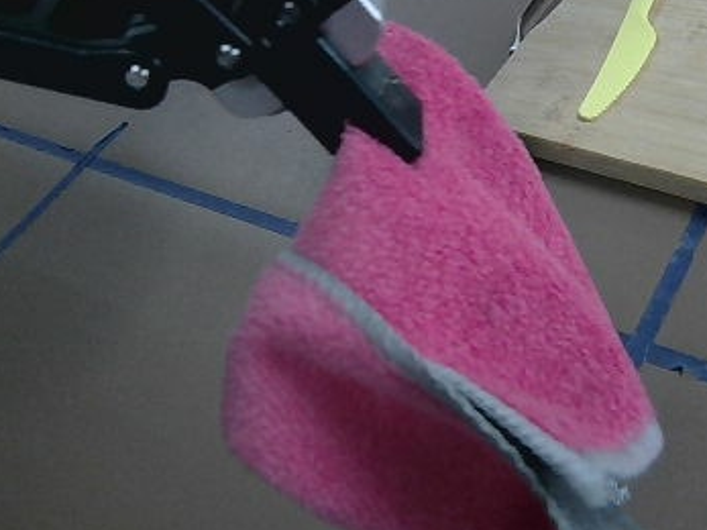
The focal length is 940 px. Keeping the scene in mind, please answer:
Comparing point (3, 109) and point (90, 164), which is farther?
point (3, 109)

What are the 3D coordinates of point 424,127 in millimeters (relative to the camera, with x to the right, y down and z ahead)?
(17, -32, 218)

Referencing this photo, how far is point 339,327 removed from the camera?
201 mm

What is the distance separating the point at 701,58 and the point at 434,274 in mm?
344

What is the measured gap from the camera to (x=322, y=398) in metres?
0.206

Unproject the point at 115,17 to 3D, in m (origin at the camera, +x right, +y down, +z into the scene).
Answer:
(-0.047, -0.049, 0.189)

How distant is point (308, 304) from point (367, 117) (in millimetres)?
43

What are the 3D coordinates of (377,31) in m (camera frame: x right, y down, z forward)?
(0.005, -0.049, 0.194)

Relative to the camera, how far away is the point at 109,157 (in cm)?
64.1

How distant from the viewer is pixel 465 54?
0.580 meters

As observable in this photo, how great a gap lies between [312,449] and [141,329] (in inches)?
13.31

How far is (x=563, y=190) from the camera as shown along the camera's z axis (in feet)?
1.579

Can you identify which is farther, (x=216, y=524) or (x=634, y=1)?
(x=634, y=1)

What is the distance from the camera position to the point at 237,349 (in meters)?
0.208

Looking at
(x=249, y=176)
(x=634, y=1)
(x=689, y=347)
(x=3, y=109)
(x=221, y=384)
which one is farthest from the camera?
(x=3, y=109)

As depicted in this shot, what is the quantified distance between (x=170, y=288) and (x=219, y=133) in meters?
0.125

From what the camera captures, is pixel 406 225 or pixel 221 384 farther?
pixel 221 384

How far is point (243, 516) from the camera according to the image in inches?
17.03

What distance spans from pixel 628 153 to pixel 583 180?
3.0cm

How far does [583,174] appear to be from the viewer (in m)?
0.483

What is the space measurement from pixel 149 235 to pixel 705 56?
13.21 inches

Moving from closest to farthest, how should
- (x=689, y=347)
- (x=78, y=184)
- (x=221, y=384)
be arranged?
(x=689, y=347)
(x=221, y=384)
(x=78, y=184)

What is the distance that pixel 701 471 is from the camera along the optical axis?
36.8 cm
